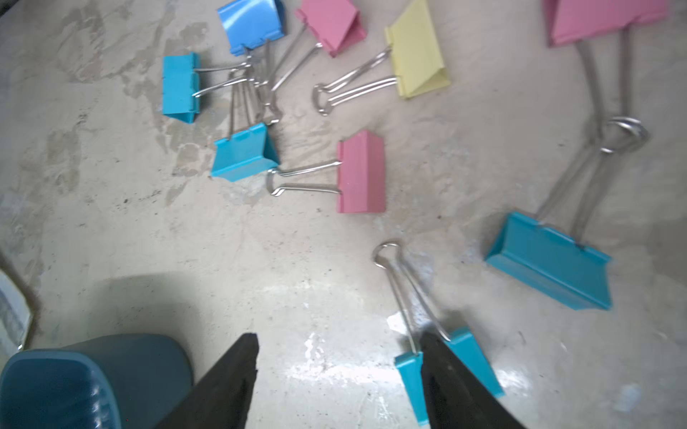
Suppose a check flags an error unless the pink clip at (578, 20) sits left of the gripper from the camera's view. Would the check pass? No.
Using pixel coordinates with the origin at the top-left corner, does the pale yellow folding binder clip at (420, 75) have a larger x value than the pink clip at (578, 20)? No.
